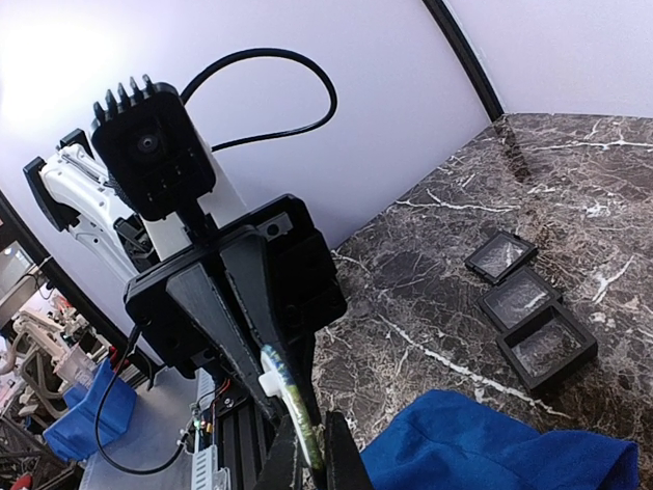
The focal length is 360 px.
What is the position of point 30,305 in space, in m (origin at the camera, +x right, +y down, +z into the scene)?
(-1.061, 0.219, 0.954)

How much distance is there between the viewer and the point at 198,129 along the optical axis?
0.605 meters

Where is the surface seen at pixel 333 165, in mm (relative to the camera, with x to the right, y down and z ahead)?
(15, -155, 684)

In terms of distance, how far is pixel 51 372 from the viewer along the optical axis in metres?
1.984

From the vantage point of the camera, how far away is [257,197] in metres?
0.667

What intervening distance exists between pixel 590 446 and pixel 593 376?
0.259 feet

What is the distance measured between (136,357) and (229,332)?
0.739 m

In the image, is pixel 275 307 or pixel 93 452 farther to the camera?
pixel 93 452

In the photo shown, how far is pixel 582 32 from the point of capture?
39.6cm

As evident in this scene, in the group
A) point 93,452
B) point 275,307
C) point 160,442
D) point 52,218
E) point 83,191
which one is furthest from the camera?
point 93,452

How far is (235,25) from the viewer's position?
56.4cm

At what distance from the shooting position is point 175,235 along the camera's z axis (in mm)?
165

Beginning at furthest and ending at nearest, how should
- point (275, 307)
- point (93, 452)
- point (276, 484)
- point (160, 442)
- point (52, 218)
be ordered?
point (93, 452) → point (160, 442) → point (52, 218) → point (275, 307) → point (276, 484)

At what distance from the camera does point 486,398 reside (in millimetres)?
271

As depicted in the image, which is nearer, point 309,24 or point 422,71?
point 309,24

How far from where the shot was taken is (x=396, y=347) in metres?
0.393

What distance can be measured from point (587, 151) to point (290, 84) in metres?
0.529

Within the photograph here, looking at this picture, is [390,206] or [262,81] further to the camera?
[390,206]

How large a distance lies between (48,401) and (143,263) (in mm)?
2773

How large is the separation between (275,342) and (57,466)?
3747mm

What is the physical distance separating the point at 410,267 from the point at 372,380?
185 millimetres

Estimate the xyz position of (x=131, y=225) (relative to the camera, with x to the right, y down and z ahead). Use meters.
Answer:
(-0.184, -0.018, 0.300)

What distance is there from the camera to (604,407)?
0.191 metres
